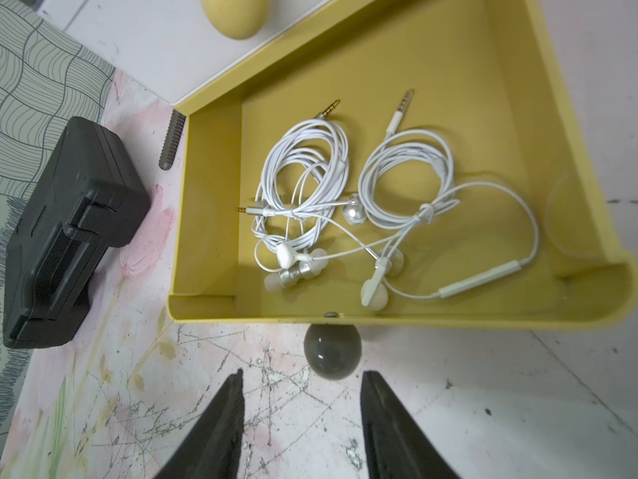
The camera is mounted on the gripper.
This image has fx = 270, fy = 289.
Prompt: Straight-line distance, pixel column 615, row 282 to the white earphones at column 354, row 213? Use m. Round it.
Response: Best guess: 0.11m.

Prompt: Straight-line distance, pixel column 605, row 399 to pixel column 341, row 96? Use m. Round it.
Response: Best guess: 0.20m.

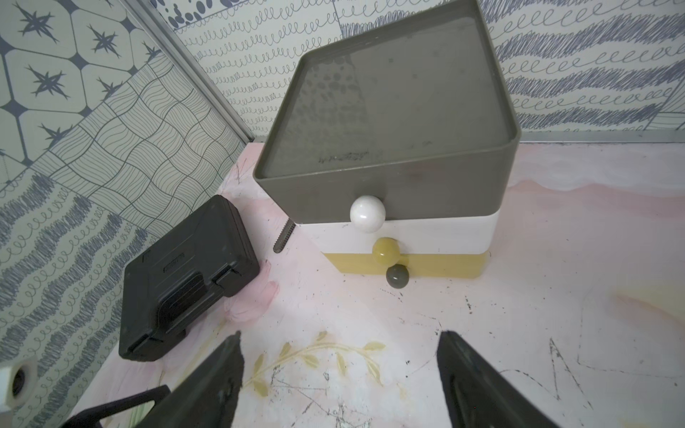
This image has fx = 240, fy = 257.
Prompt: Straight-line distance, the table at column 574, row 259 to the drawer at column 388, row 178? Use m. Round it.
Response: Best guess: 0.27m.

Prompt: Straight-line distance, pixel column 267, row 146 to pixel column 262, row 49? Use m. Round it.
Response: Best guess: 0.34m.

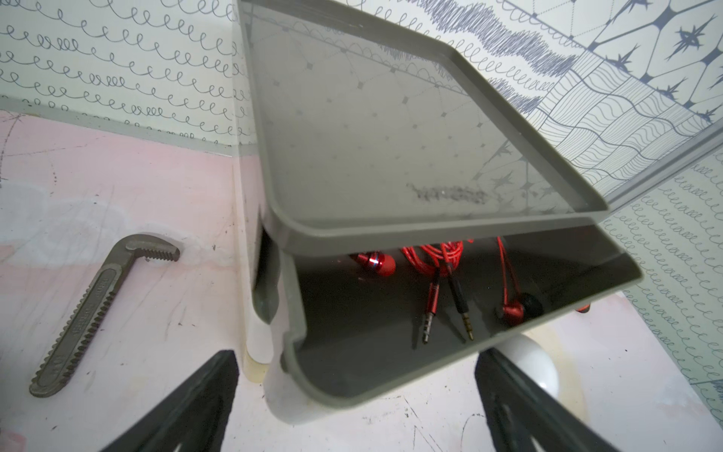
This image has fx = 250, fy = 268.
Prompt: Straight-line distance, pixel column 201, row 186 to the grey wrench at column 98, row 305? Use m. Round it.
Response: Best guess: 0.15m.

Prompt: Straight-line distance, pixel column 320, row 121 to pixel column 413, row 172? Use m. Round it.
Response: Best guess: 0.05m.

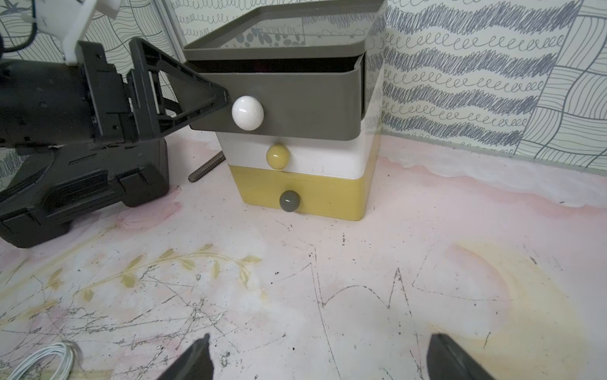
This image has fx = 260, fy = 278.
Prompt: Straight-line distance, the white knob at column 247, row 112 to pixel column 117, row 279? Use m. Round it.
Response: Best guess: 0.28m.

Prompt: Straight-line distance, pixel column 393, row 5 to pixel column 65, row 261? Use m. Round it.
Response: Best guess: 0.62m.

